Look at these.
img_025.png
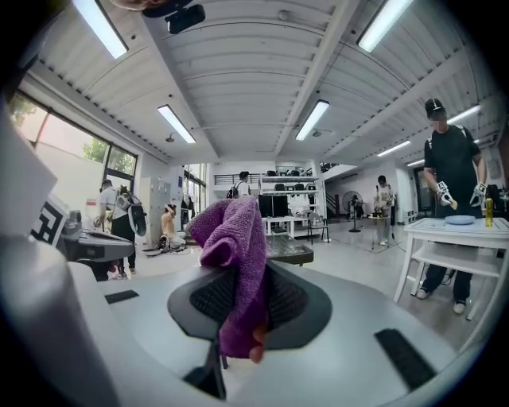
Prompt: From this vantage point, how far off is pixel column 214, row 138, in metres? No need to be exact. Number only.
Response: 3.1

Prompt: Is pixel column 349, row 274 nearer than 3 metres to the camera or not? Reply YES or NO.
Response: YES

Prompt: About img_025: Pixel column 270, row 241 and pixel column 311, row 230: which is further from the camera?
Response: pixel column 311, row 230

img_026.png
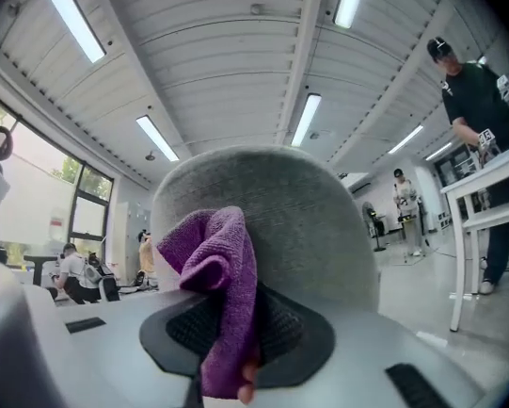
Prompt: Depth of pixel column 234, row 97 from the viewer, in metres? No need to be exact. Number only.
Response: 2.0

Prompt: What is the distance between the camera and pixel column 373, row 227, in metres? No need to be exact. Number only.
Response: 4.5

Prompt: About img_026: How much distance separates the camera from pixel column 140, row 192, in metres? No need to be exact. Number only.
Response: 3.5

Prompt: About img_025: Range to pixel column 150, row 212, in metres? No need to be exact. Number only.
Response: 2.5

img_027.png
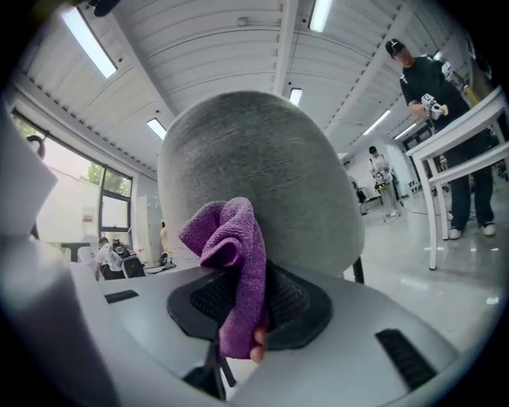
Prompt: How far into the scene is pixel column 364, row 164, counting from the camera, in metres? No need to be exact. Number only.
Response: 4.5

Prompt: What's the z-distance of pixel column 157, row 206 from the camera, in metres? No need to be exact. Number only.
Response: 2.9

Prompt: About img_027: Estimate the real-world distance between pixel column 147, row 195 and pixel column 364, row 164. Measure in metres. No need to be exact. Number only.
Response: 8.6

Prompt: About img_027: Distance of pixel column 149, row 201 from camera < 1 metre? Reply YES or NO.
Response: NO

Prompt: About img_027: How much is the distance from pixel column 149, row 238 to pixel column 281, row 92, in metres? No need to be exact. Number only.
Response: 4.5

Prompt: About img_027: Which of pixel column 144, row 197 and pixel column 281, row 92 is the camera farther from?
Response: pixel column 144, row 197

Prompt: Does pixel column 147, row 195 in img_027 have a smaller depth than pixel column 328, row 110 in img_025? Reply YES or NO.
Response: NO

